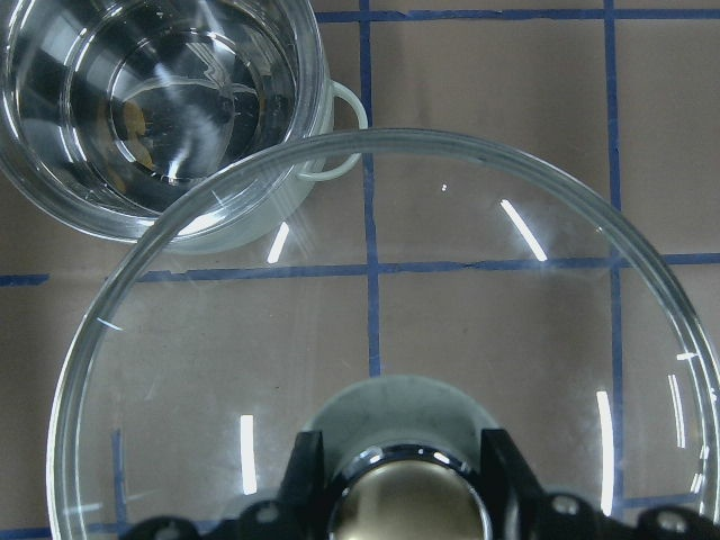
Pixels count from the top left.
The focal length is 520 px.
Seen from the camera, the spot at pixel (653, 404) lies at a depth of 52 cm.
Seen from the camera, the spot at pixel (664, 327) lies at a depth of 52 cm.
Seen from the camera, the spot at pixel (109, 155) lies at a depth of 44 cm.
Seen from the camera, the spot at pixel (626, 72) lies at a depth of 51 cm.
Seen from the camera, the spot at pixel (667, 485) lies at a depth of 52 cm.
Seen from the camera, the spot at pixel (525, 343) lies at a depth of 51 cm.
